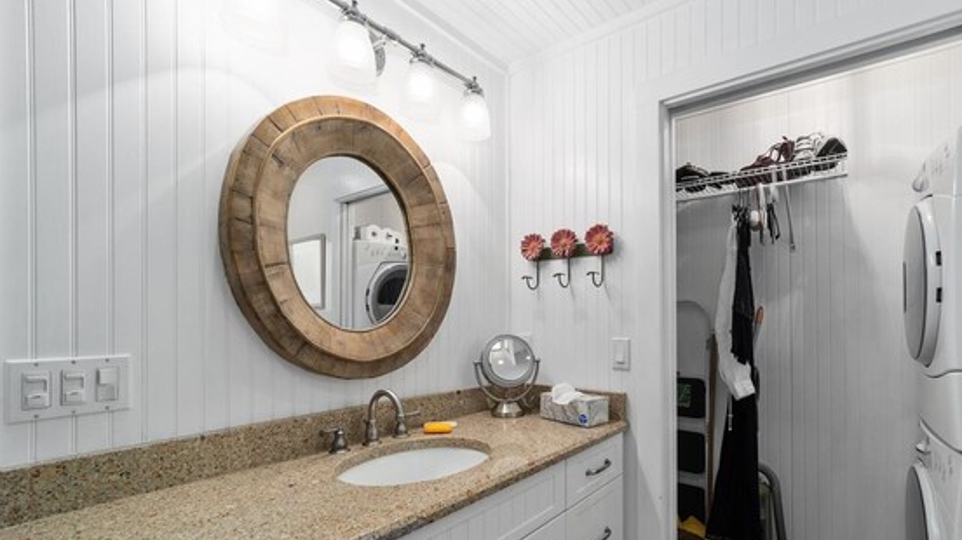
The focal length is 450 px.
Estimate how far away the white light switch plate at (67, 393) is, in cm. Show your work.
Edge pixels: (4, 391), (129, 386)
Physical size: about 26.5 cm
Size in pixels = sqrt((129 - 4)^2 + (391 - 386)^2) = 125 px
Distance = focal length * physical size / size in pixels = 450 * 26.5 / 125 = 95.4 cm
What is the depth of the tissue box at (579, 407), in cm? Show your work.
Edge pixels: (539, 409), (609, 410)
Physical size: about 26.2 cm
Size in pixels = sqrt((609 - 539)^2 + (410 - 409)^2) = 70 px
Distance = focal length * physical size / size in pixels = 450 * 26.2 / 70 = 168.4 cm
